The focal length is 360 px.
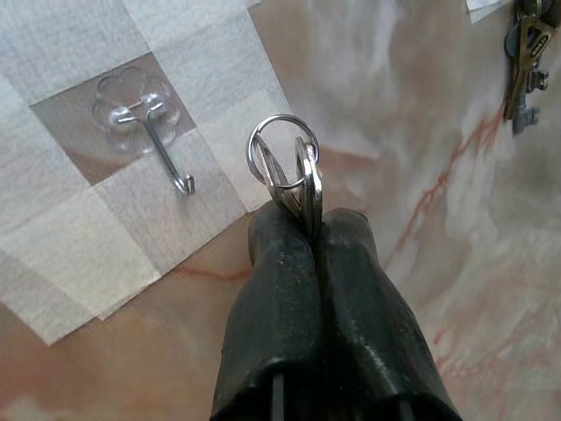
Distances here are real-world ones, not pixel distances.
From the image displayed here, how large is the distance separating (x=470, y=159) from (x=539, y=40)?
0.070 m

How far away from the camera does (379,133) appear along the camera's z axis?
15.1cm

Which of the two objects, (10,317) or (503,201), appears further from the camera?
(503,201)

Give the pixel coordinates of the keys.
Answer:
(294, 181)

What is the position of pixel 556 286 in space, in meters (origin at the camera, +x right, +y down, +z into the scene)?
(0.264, 0.074, 0.337)

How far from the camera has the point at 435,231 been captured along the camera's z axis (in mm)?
192

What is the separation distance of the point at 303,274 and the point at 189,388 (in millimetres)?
89

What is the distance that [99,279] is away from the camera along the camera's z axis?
0.103 meters

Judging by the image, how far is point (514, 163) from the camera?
228mm

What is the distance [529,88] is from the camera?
8.01 inches

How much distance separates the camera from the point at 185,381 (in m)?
0.127

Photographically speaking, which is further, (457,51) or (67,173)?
(457,51)

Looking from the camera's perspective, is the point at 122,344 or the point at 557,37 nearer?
the point at 122,344

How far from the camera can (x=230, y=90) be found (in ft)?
0.365

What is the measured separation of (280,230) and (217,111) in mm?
45

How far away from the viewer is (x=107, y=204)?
100mm

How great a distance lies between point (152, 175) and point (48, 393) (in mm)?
71

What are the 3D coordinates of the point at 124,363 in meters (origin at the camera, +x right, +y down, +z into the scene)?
(-0.051, 0.050, 0.113)
